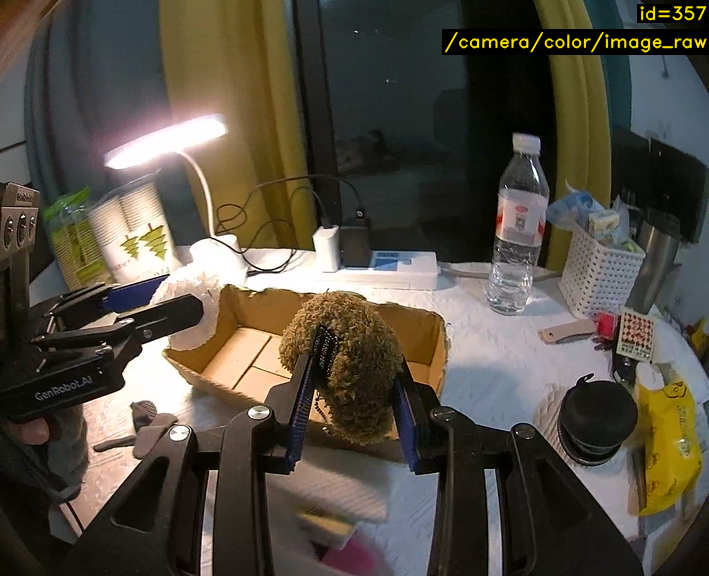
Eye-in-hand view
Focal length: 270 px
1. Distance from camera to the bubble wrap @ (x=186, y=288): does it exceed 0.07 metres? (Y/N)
Y.
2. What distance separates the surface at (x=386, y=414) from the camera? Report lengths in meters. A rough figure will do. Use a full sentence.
From the lens, the surface at (x=386, y=414) is about 0.11 metres away.
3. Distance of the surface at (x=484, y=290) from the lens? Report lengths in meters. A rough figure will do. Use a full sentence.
The image puts the surface at (x=484, y=290) at a depth of 0.37 metres.
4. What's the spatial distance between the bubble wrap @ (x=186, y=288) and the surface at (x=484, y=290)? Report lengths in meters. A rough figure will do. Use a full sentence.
The bubble wrap @ (x=186, y=288) and the surface at (x=484, y=290) sit about 0.37 metres from each other.
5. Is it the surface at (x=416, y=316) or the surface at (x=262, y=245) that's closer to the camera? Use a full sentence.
Comparing the surface at (x=416, y=316) with the surface at (x=262, y=245), the nearer to the camera is the surface at (x=416, y=316).
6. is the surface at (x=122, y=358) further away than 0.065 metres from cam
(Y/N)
Y.
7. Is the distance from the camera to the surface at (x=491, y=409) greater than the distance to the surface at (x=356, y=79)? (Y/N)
N.
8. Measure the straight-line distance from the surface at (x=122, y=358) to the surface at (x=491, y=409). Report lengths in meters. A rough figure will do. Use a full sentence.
The 3D distance between the surface at (x=122, y=358) and the surface at (x=491, y=409) comes to 0.29 metres.
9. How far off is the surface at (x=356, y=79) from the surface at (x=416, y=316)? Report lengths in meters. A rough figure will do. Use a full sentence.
The vector from the surface at (x=416, y=316) to the surface at (x=356, y=79) has a length of 0.69 metres.
